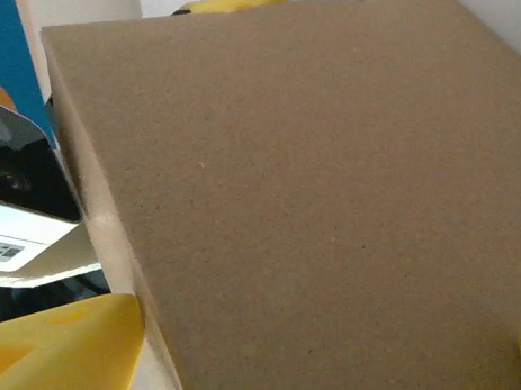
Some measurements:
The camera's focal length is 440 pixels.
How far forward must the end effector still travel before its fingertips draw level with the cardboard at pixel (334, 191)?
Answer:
0.023 meters forward.
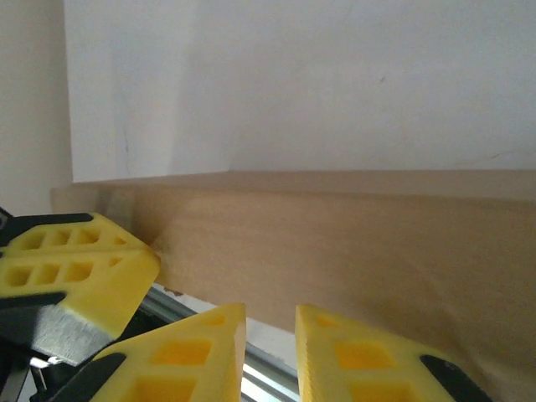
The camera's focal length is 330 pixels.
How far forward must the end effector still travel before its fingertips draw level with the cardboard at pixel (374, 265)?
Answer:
0.007 meters forward.
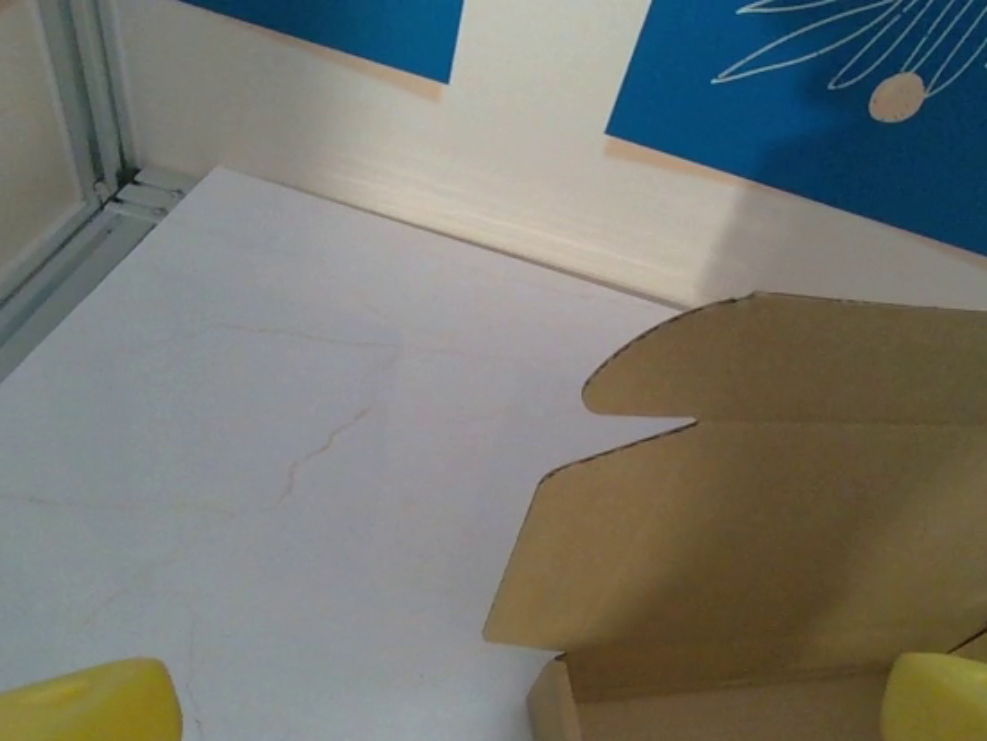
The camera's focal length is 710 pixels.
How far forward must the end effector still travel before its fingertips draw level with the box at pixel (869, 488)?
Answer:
0.164 meters forward.
